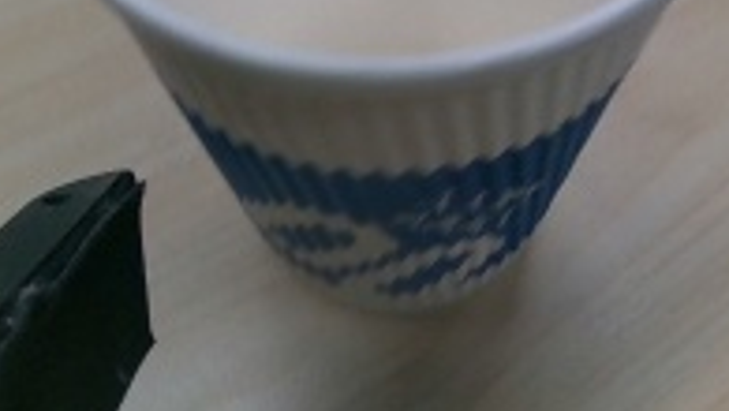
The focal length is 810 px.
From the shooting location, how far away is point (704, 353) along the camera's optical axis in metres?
0.149

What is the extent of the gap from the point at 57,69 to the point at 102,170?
0.029 meters

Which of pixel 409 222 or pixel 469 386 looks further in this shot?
pixel 469 386

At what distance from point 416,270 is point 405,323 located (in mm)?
27

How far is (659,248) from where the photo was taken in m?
0.158

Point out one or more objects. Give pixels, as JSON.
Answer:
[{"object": "blue band", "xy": [409, 211]}]

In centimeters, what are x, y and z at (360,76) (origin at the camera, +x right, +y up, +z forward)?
(0.0, 1.3, 7.9)

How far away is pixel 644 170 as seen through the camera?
165mm

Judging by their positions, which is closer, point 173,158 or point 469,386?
point 469,386

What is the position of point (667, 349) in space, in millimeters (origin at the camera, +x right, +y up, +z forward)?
(56, -26, 149)

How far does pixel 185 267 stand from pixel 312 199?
6.0 centimetres

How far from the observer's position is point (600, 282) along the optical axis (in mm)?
155

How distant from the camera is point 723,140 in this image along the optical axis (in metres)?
0.168

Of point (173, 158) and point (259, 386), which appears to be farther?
point (173, 158)

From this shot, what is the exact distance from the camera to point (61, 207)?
0.084 meters

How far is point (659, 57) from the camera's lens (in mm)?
176

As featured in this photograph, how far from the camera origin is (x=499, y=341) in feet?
0.496
